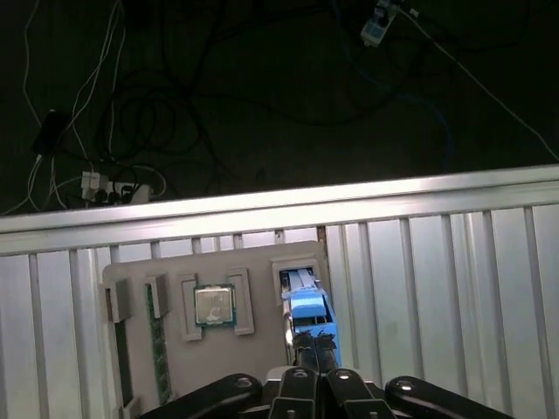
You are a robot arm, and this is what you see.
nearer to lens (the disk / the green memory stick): The disk
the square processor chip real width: 36 millimeters
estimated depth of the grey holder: 318 millimeters
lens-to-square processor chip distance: 307 millimeters
